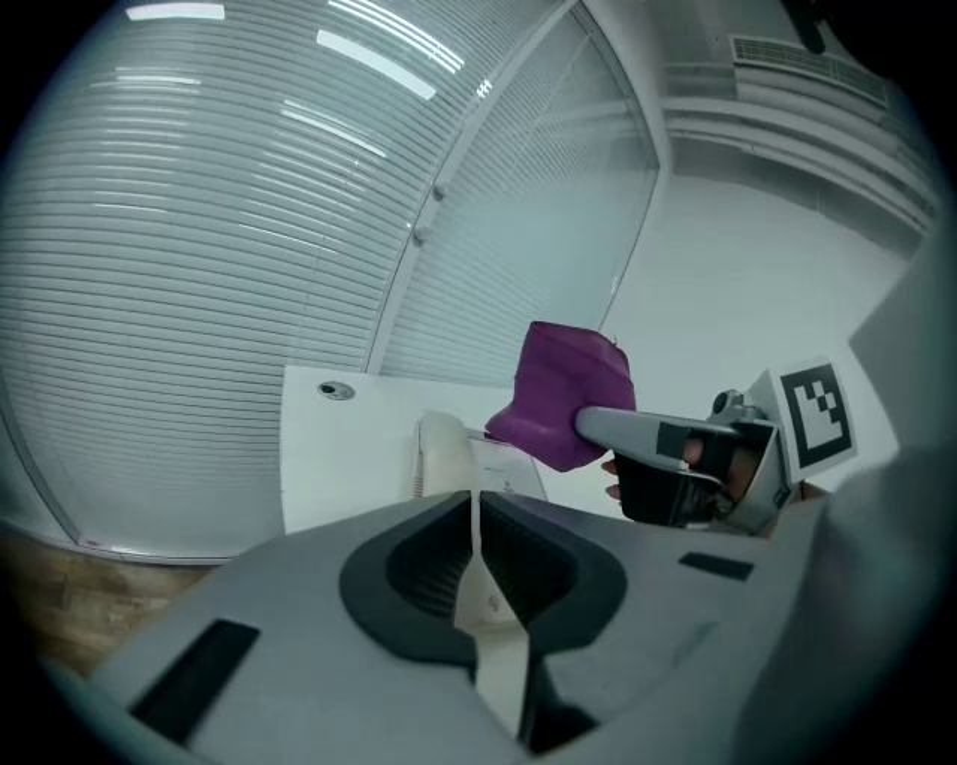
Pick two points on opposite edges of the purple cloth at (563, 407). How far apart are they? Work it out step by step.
Real size ≈ 10.8 cm
Endpoints: (541, 460), (597, 332)
Size in the image = √((597 − 541)² + (460 − 332)²) = 140 px
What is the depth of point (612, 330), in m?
1.075
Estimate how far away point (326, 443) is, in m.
0.251
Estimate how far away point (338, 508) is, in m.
0.179
